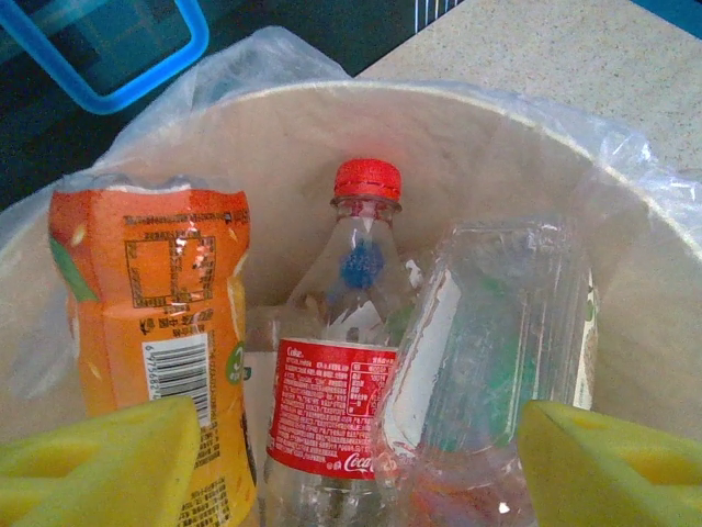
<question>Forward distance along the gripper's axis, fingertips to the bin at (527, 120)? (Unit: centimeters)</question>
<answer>About 8.8 cm, forward only.</answer>
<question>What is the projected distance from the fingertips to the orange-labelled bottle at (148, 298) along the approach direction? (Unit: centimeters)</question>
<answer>I'd say 4.1 cm.</answer>
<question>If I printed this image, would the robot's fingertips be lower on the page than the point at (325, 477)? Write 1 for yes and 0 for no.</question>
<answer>0.</answer>
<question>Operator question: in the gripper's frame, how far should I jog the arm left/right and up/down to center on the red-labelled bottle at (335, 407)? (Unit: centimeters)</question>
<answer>Go 0.8 cm to the left and 4.3 cm down.</answer>
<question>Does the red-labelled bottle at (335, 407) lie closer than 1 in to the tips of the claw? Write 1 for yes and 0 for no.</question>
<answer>0</answer>
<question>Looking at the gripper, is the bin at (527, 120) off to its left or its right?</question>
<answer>I'm going with right.</answer>
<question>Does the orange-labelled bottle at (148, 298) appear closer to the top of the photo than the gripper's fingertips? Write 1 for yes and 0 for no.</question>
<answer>1.</answer>
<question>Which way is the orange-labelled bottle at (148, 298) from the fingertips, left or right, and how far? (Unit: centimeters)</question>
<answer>From here, 6.3 cm to the left.</answer>
